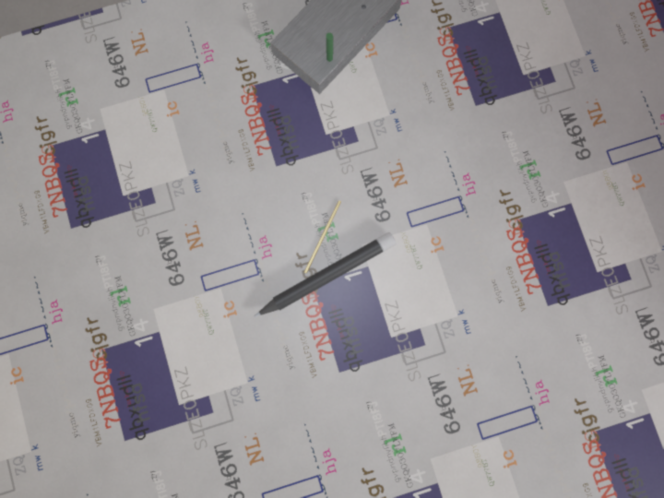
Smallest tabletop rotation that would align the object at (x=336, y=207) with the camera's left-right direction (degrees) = 65
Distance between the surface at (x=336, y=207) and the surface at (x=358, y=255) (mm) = 52
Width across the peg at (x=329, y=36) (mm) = 6
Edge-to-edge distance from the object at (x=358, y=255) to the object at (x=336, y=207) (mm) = 6
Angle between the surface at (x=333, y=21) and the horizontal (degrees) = 0
